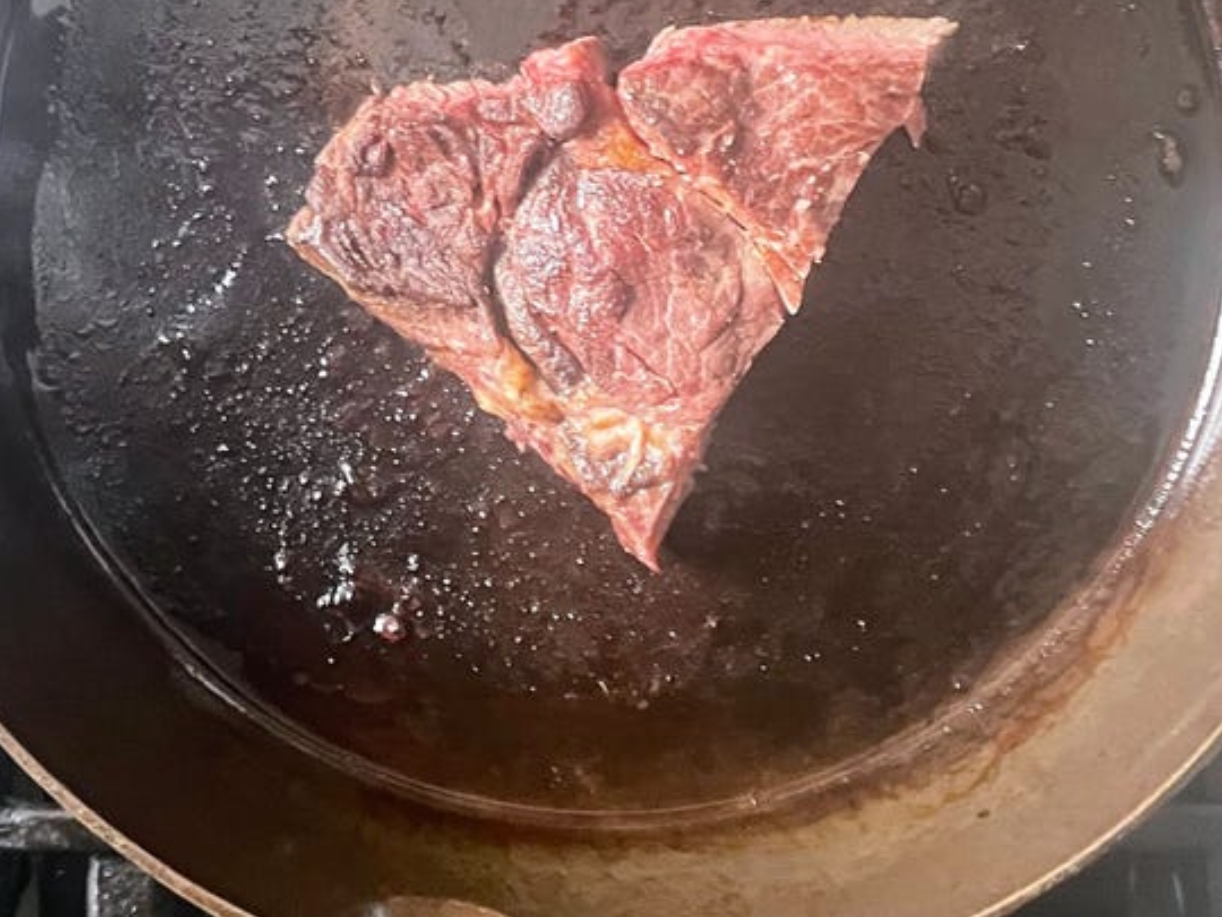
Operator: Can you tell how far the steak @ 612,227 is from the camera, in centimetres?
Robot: 44.6 centimetres.
